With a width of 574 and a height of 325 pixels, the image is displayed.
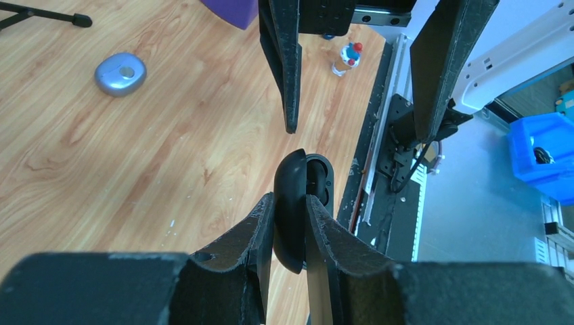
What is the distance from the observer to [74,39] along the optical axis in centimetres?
38.0

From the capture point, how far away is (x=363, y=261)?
0.235ft

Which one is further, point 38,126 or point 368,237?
point 368,237

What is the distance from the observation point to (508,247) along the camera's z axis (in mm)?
615

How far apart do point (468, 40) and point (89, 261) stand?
181 mm

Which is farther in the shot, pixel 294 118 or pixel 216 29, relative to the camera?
pixel 216 29

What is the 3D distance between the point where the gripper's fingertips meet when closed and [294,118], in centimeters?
4.7

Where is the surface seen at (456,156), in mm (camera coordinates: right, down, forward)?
(365, -19, 646)

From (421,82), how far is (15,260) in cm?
39.3

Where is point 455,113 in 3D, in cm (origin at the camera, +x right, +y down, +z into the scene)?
(25.1, -8.0, 44.7)

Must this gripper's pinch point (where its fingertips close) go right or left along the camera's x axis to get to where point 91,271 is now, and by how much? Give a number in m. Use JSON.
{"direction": "left", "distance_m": 0.021}

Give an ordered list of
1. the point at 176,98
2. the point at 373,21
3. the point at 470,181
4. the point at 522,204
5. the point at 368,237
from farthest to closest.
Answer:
the point at 522,204 > the point at 470,181 > the point at 368,237 > the point at 176,98 > the point at 373,21

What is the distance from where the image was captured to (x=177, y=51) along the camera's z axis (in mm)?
439

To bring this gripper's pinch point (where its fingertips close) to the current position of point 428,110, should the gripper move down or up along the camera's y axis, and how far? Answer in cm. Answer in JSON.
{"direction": "up", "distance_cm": 5.0}

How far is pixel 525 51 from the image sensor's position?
0.36 metres

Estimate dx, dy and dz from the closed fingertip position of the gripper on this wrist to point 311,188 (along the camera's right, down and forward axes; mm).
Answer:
(12, -5, 14)

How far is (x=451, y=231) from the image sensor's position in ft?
1.82

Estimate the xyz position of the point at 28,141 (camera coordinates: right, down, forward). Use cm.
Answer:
(-29.2, -2.6, 32.0)

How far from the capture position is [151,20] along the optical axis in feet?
1.44

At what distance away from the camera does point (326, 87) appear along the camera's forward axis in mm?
548

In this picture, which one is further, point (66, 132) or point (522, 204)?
point (522, 204)

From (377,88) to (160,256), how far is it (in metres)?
0.64

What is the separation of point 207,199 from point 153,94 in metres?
0.16

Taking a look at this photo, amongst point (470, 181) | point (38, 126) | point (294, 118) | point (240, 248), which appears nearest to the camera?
point (240, 248)

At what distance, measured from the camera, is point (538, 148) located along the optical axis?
76.3 cm

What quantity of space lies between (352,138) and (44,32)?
471 millimetres

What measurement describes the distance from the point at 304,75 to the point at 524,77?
0.33m
